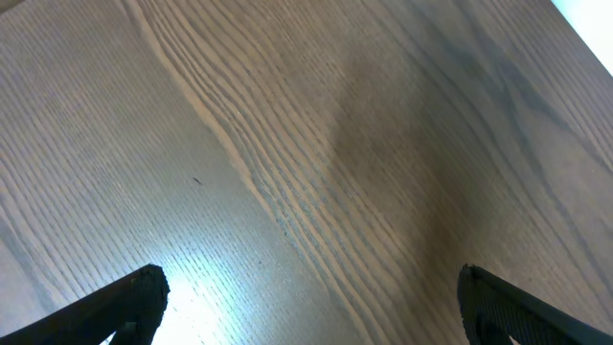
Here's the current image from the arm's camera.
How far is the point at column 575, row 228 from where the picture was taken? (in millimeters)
Close to 288 mm.
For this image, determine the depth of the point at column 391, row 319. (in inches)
Roughly 10.7 in from the viewpoint.
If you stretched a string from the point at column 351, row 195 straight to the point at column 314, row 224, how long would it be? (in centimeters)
Roughly 4.1 cm in a straight line.
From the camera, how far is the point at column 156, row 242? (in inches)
10.5 in from the camera.
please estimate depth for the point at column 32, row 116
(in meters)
0.272 m from the camera.
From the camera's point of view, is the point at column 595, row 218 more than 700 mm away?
no
